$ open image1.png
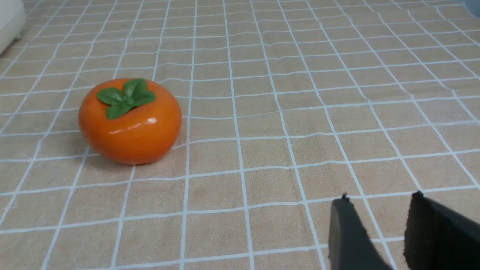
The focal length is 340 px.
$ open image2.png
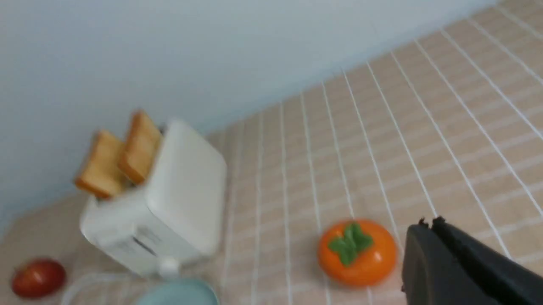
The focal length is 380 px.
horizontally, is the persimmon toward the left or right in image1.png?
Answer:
left
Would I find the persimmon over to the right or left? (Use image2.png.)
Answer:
right
